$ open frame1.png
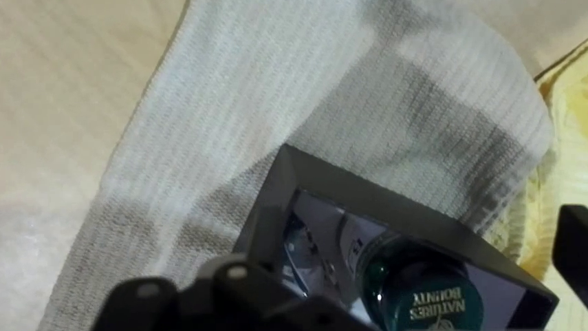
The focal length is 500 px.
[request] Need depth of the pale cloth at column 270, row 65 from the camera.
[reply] The pale cloth at column 270, row 65 appears at a camera distance of 11.0 in.
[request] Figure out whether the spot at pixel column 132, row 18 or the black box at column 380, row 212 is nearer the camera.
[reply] Between the black box at column 380, row 212 and the spot at pixel column 132, row 18, the lens is nearest to the black box at column 380, row 212.
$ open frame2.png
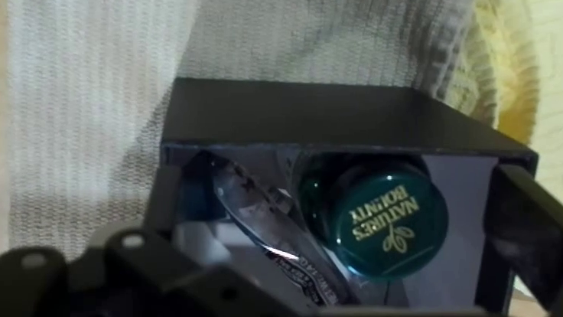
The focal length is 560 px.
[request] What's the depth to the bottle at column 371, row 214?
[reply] The camera sees the bottle at column 371, row 214 at a depth of 7.2 in.
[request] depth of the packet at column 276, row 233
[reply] The z-distance from the camera to the packet at column 276, row 233 is 10.2 in.
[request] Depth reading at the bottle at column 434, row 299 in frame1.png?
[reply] From where the picture was taken, the bottle at column 434, row 299 in frame1.png is about 7.7 in away.
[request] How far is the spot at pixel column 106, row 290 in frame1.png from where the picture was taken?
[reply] Relative to the camera, the spot at pixel column 106, row 290 in frame1.png sits at a depth of 12.0 in.
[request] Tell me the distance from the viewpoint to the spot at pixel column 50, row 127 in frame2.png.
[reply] Seen from the camera, the spot at pixel column 50, row 127 in frame2.png lies at a depth of 10.4 in.
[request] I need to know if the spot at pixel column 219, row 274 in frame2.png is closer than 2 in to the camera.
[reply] No
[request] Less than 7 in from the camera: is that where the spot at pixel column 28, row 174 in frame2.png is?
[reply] No
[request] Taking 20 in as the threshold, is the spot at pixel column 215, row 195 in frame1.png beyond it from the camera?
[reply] No
